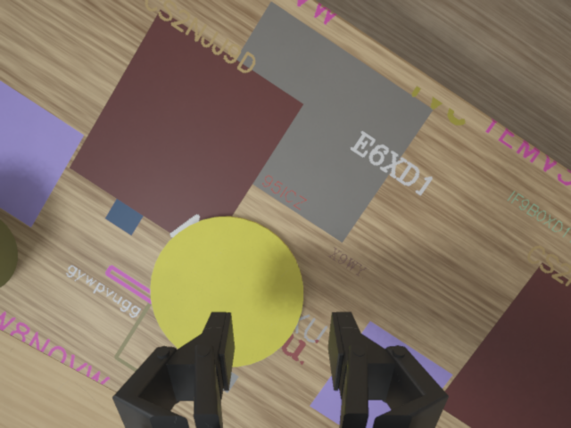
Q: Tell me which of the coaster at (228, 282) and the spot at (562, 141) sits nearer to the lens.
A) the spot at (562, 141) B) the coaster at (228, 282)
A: B
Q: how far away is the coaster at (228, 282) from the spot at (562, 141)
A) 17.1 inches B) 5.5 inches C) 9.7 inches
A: A
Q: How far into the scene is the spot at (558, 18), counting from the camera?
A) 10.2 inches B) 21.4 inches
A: A
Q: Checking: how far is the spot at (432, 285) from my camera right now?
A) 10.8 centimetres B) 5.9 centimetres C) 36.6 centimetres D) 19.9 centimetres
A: D
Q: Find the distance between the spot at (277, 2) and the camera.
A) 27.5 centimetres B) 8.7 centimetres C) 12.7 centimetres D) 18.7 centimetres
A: D
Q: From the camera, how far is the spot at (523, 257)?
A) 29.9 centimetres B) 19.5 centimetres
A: B
